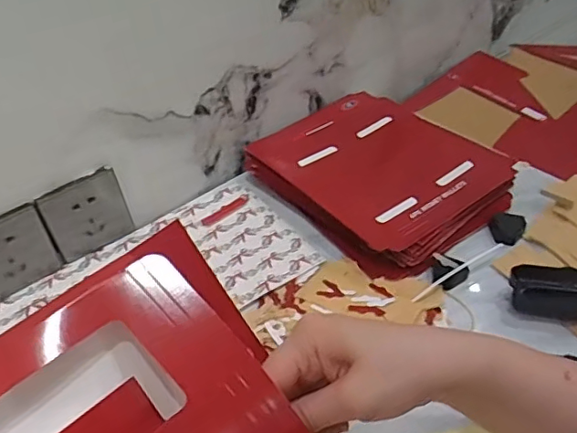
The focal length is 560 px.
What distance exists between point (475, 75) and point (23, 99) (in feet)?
2.557

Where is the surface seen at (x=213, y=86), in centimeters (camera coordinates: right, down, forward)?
(-8.8, -15.2, 66.4)

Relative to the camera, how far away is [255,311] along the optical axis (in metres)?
0.562

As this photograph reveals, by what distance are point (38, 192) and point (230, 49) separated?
25.9 cm

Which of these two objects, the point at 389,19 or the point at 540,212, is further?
the point at 389,19

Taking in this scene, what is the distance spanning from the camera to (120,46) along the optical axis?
582 millimetres

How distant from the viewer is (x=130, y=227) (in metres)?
0.664

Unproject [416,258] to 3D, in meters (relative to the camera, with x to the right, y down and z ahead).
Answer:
(0.133, 0.044, 0.577)

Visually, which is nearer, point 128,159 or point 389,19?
point 128,159

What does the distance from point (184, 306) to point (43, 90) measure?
13.40 inches

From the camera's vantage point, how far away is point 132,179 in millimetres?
640

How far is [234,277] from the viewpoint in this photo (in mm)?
600

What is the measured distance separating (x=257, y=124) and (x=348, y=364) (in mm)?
473

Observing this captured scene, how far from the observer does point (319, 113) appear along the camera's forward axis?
2.573 feet

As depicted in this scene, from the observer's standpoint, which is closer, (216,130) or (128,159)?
(128,159)

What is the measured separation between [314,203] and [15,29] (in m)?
0.332

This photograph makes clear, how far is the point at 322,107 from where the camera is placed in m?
0.808

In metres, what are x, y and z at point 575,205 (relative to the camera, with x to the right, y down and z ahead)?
(0.328, -0.013, 0.626)

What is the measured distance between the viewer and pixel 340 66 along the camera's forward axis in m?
0.783

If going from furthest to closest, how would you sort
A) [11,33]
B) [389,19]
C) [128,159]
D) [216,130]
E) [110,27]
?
[389,19]
[216,130]
[128,159]
[110,27]
[11,33]

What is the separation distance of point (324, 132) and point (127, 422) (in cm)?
50.3

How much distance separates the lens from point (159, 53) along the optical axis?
601 mm

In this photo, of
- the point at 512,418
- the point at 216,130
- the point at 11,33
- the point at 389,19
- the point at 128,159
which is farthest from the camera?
the point at 389,19
